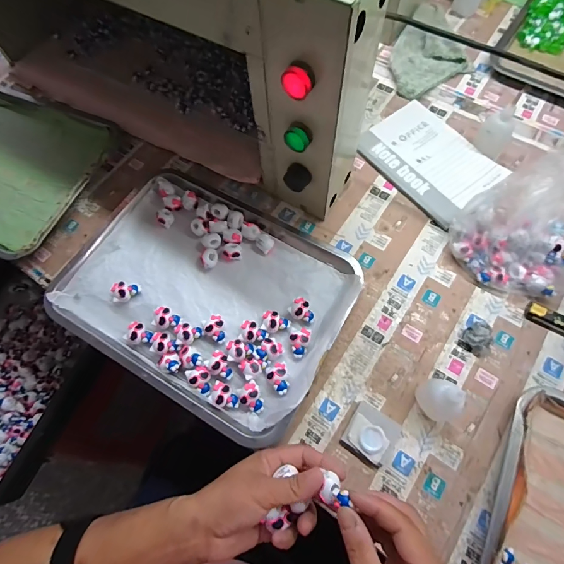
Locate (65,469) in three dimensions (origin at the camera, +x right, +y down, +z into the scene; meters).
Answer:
(-0.614, 0.532, 1.014)

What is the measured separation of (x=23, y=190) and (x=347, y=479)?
0.612 meters

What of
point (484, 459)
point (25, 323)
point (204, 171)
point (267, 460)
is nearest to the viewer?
point (267, 460)

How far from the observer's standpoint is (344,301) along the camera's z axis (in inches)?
17.20

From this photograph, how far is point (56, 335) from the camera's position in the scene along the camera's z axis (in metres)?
0.684

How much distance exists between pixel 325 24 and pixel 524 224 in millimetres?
362

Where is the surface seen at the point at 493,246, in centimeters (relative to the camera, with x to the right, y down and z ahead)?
(26.9, -4.5, 45.5)

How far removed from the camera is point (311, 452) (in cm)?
34.2

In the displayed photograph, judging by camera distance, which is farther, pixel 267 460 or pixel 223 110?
pixel 223 110

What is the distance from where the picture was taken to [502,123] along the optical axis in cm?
49.7

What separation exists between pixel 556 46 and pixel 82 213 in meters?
0.815

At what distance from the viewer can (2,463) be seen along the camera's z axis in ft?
1.982

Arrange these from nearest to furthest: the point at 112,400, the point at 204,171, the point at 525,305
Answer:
1. the point at 525,305
2. the point at 204,171
3. the point at 112,400

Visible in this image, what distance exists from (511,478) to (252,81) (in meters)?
0.478

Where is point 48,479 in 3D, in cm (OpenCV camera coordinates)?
(-64.3, 54.5, 98.6)

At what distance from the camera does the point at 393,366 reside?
42.7cm

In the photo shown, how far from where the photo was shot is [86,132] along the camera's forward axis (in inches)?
24.34

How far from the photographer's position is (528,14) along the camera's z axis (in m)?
0.618

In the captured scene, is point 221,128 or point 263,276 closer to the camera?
point 263,276

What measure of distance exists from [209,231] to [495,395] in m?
0.404

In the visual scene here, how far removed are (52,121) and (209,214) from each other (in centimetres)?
34.5

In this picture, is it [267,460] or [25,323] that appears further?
[25,323]

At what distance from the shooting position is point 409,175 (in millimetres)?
521
